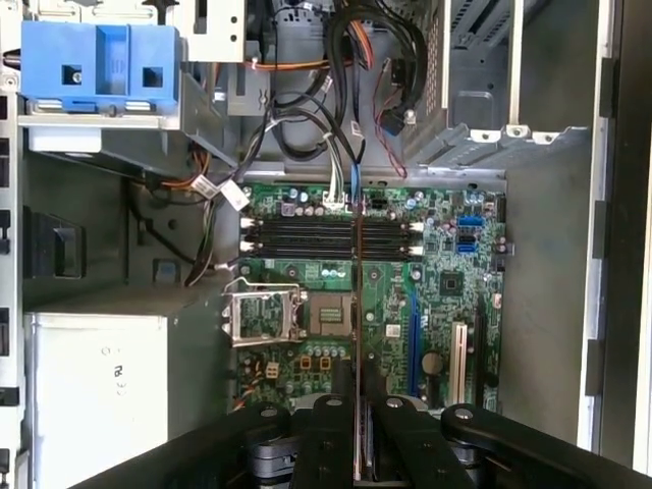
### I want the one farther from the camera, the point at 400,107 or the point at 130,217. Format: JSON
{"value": "point at 130,217"}

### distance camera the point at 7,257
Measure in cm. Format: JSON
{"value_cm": 21.8}

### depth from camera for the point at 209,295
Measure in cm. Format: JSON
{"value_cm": 31.2}

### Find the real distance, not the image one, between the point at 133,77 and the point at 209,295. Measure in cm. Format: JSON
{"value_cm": 16.3}

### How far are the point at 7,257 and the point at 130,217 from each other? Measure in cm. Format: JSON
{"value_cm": 15.9}

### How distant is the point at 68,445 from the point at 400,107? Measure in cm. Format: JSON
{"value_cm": 31.3}

